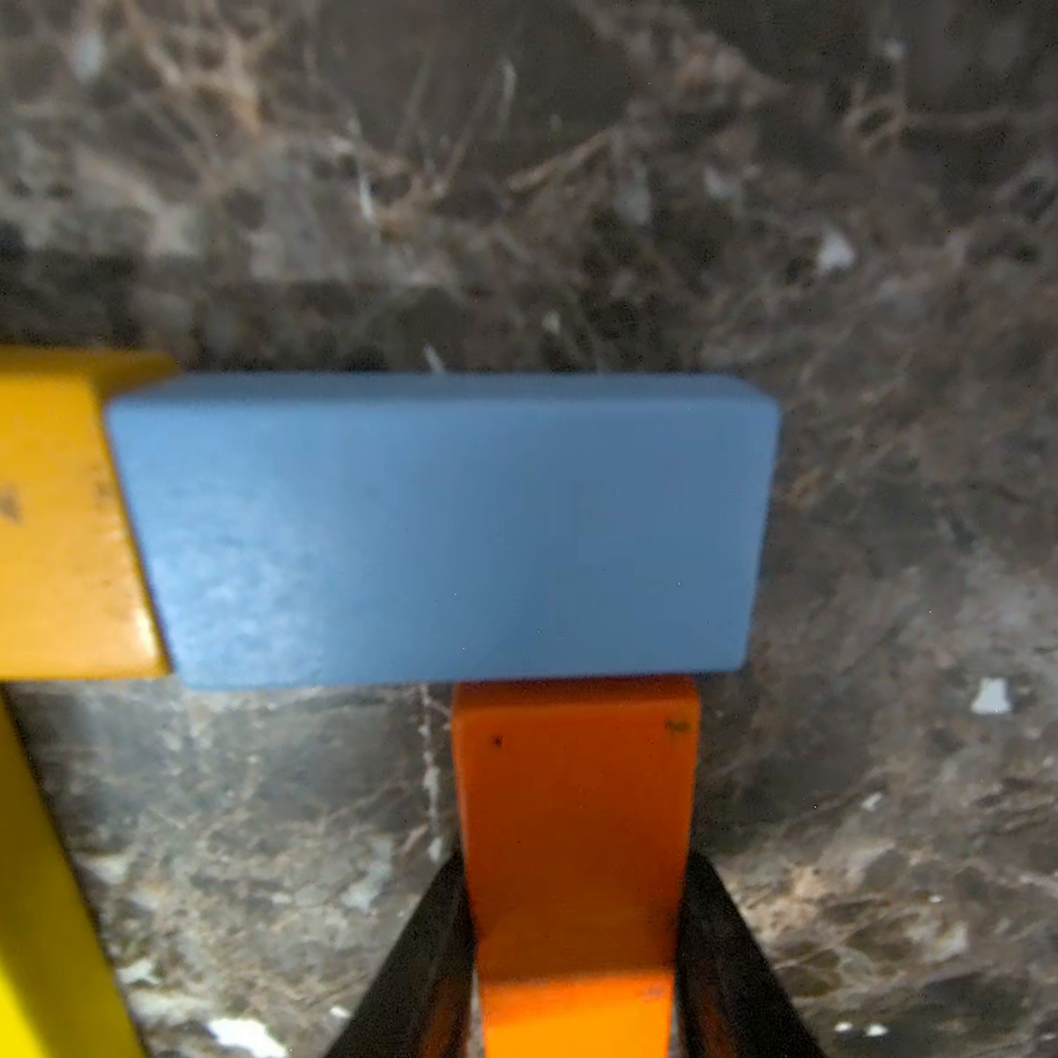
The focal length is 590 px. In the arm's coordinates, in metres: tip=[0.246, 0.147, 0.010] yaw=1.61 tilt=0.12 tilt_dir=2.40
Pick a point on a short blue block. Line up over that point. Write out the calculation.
Short blue block: pixel (380, 526)
Where the gripper would land: (572, 875)
Error right in the picture: about -0.021 m
Error up in the picture: about 0.062 m
Picture right, in the arm's axes = (cos(yaw), sin(yaw)) = (cos(1.61), sin(1.61)) = (-0.039, 0.999)
Picture up, in the arm's axes = (-sin(yaw), cos(yaw)) = (-0.999, -0.039)
Move = error right * picture right + error up * picture up = -0.021 * (-0.039, 0.999) + 0.062 * (-0.999, -0.039) = (-0.061, -0.023) m
Goal = tip + move = (0.246, 0.147) + (-0.061, -0.023) = (0.185, 0.124) m
Length of the move = sqrt((-0.061)^2 + (-0.023)^2) = 0.065 m
Lined up before moving (within 0.02 m)? 0.065 >= 0.02, so no
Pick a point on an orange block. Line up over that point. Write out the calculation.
Orange block: pixel (574, 755)
Where the gripper would land: (572, 875)
Error right in the picture: about -0.001 m
Error up in the picture: about 0.033 m
Picture right, in the arm's axes = (cos(yaw), sin(yaw)) = (cos(1.61), sin(1.61)) = (-0.039, 0.999)
Picture up, in the arm's axes = (-sin(yaw), cos(yaw)) = (-0.999, -0.039)
Move = error right * picture right + error up * picture up = -0.001 * (-0.039, 0.999) + 0.033 * (-0.999, -0.039) = (-0.033, -0.002) m
Goal = tip + move = (0.246, 0.147) + (-0.033, -0.002) = (0.213, 0.145) m
Length of the move = sqrt((-0.033)^2 + (-0.002)^2) = 0.033 m
Lined up before moving (within 0.02 m)? 0.033 >= 0.02, so no
